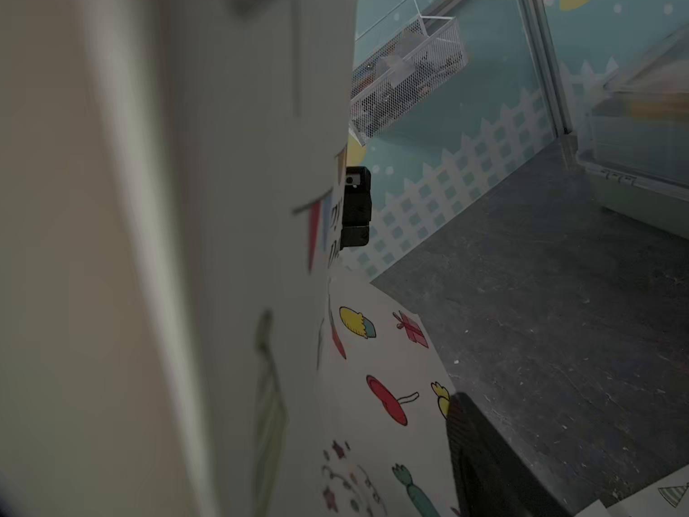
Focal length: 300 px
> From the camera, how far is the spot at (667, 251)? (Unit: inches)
17.6 in
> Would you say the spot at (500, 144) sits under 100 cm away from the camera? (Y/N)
Y
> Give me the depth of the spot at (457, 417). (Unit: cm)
8.4 cm
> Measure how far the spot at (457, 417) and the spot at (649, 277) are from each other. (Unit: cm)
55.3 cm
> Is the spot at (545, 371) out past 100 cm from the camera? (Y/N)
N
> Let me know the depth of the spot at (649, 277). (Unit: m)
0.439 m
